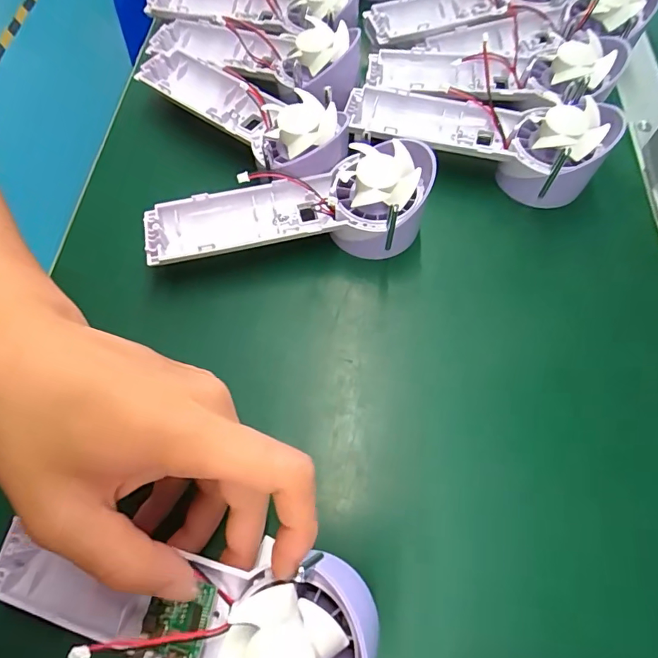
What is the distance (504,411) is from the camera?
0.48 meters

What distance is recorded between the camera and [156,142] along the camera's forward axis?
387 millimetres

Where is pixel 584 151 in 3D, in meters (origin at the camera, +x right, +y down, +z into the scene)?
(0.158, -0.110, 0.279)

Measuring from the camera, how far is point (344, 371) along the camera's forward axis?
0.864ft

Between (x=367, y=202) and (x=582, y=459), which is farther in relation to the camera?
(x=582, y=459)

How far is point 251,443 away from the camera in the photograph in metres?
0.17

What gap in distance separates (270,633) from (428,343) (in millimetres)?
339

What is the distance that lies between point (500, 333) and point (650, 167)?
0.17 meters

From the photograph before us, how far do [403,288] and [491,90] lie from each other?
17.1 cm

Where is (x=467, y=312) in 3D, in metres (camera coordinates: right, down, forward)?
(0.131, -0.016, 0.426)

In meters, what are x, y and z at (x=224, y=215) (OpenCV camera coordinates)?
(-0.067, -0.072, 0.286)

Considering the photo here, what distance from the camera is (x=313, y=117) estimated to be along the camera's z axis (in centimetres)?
29.9

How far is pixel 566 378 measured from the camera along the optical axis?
1.448ft

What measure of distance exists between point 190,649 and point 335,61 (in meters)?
0.34

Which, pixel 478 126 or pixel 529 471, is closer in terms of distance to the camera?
pixel 478 126

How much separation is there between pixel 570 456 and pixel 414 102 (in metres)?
0.38

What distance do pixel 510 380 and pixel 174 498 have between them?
356 mm

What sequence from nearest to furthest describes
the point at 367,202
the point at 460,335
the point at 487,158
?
1. the point at 367,202
2. the point at 487,158
3. the point at 460,335

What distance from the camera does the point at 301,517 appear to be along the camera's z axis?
16.9cm

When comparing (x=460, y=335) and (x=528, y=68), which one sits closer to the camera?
(x=528, y=68)

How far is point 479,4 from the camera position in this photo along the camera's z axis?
14.95 inches

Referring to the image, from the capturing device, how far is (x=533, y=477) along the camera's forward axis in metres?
0.49

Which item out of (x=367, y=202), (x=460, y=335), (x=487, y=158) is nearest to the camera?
(x=367, y=202)
